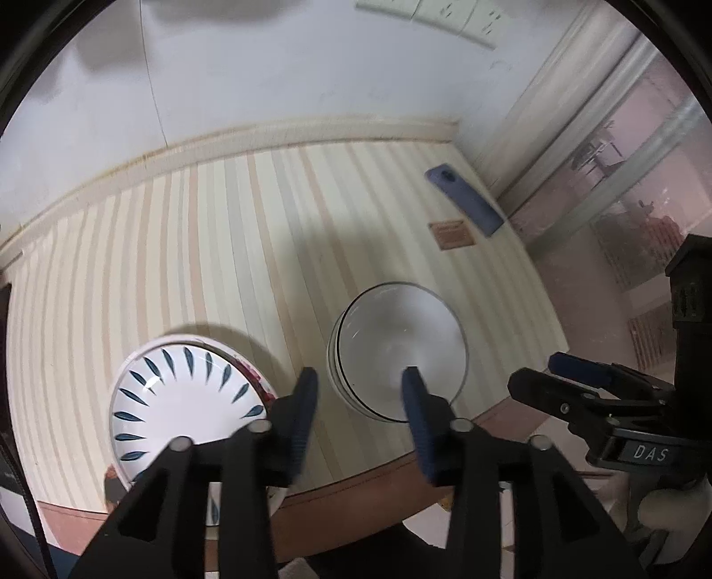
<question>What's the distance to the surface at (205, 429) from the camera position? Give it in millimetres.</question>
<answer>approx. 229 mm</answer>
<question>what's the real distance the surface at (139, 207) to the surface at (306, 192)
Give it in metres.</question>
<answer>approx. 0.266 m</answer>
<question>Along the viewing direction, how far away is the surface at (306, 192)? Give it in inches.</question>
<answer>approx. 14.2 in</answer>
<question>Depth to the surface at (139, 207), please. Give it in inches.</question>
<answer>approx. 11.7 in</answer>
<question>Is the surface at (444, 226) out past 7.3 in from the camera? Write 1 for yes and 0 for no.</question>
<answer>1</answer>
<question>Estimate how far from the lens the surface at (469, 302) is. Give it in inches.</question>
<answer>approx. 13.8 in</answer>
